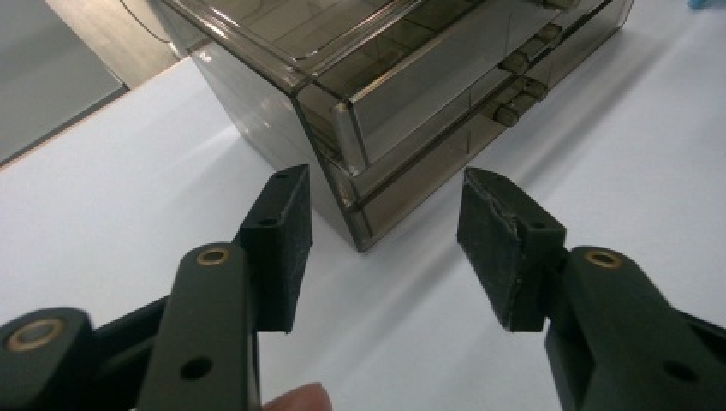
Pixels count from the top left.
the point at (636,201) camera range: 17.6 centimetres.
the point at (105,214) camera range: 24.1 centimetres.
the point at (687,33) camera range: 23.0 centimetres.
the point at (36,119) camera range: 126.8 centimetres.
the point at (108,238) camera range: 22.8 centimetres.
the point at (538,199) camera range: 18.7 centimetres.
